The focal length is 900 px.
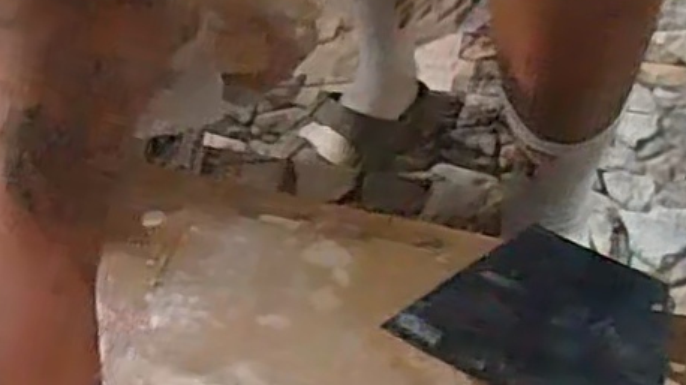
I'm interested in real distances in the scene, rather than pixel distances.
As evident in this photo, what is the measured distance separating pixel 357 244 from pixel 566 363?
0.126 meters

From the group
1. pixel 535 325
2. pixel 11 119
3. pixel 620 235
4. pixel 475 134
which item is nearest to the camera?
pixel 11 119

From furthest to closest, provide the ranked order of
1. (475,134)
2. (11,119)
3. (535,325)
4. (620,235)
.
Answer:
(475,134) → (620,235) → (535,325) → (11,119)

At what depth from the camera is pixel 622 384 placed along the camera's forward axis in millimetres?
428

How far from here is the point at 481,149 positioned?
1.076 meters

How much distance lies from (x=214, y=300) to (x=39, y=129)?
0.180 m

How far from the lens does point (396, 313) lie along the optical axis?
1.510 feet

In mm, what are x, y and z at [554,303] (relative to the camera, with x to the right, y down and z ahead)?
(110, 57, 461)

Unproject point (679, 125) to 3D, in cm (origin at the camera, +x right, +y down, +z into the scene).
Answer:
(41.4, -8.3, 109.3)

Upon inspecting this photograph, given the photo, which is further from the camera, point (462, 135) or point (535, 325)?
point (462, 135)

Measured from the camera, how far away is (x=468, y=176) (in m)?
1.035

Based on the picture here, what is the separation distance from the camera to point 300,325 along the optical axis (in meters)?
0.452

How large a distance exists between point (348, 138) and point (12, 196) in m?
0.720

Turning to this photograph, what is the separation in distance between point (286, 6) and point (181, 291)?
0.612 feet

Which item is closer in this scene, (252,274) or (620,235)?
(252,274)

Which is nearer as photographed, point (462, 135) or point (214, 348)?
point (214, 348)

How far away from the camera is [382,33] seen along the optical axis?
1020mm

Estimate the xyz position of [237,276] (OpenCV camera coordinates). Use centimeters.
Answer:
(-5.6, 4.5, 47.8)

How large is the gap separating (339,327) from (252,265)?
6.0 centimetres

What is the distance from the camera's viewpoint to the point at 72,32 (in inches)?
13.25

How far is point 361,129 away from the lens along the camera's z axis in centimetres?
101.7

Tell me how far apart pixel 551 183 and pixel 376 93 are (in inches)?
15.16

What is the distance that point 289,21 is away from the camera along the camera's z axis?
55.0 cm
